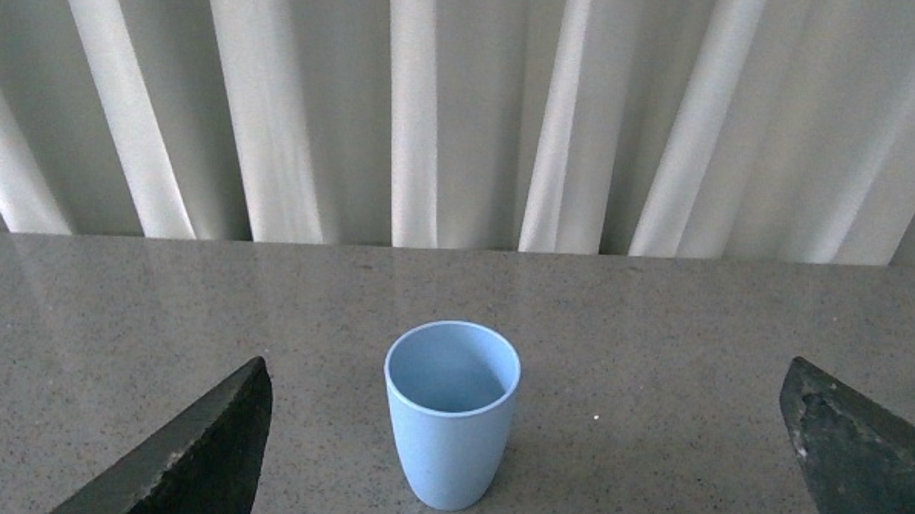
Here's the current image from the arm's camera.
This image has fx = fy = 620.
How far is the blue cup from where the picture was taken? Give it in centimeters. No need to be exact. Answer: 41 cm.
Relative to my gripper, is the blue cup on the left or the right? Answer: Left.
